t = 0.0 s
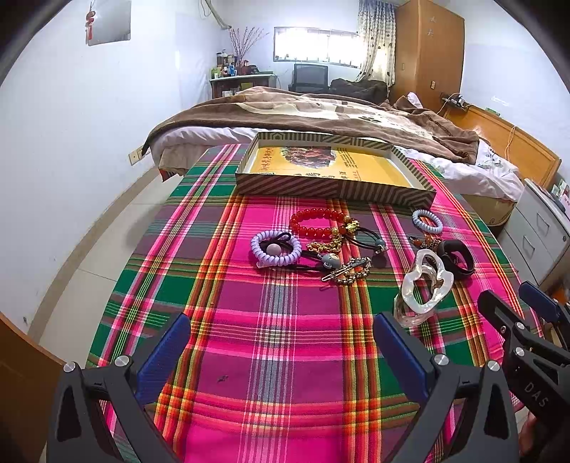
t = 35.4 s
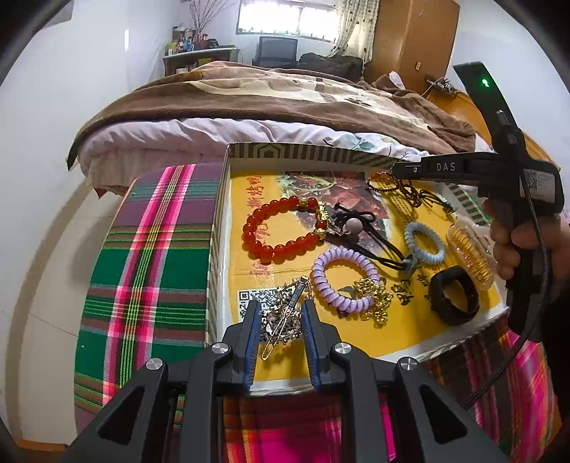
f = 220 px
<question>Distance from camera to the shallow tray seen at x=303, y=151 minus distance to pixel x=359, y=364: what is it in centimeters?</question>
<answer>17.0</answer>
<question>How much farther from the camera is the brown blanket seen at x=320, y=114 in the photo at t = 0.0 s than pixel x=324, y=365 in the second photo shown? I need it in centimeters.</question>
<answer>89.9</answer>
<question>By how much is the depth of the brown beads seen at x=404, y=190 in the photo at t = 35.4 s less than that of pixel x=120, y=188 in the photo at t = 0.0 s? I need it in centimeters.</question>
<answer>91.0</answer>
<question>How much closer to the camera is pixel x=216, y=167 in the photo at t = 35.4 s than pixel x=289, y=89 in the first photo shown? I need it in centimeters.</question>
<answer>181.5</answer>
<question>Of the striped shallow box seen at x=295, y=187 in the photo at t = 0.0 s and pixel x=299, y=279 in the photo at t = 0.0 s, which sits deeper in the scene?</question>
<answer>striped shallow box seen at x=295, y=187 in the photo at t = 0.0 s</answer>
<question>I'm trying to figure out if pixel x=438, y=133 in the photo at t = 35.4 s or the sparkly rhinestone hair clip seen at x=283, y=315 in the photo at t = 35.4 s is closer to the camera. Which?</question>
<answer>sparkly rhinestone hair clip seen at x=283, y=315 in the photo at t = 35.4 s</answer>
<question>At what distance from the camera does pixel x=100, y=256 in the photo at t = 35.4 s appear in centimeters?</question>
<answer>14.9</answer>
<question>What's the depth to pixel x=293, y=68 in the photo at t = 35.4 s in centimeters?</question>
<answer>176.9</answer>
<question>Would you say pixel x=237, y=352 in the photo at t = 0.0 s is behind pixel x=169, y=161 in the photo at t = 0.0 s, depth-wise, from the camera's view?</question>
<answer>no</answer>
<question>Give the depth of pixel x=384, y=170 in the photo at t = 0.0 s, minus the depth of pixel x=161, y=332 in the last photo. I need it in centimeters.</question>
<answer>27.7</answer>
